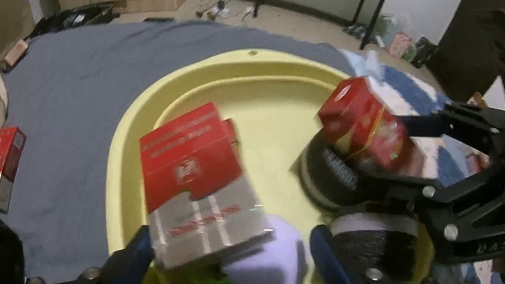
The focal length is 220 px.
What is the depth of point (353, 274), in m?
0.068
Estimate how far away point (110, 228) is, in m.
0.114
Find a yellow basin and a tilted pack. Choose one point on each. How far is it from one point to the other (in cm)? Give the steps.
Yellow basin: at (263, 60), depth ≈ 19.0 cm
Tilted pack: at (194, 184), depth ≈ 10.9 cm
Gap across the image ≈ 11.9 cm
Depth gap = 19.0 - 10.9 = 8.1 cm
Straight-line distance = sqrt(gap across the image^2 + depth gap^2) = sqrt(11.9^2 + 8.1^2) = 14.4 cm
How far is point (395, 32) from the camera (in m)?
1.224
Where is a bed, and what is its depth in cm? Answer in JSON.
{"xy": [82, 75], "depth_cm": 20.5}
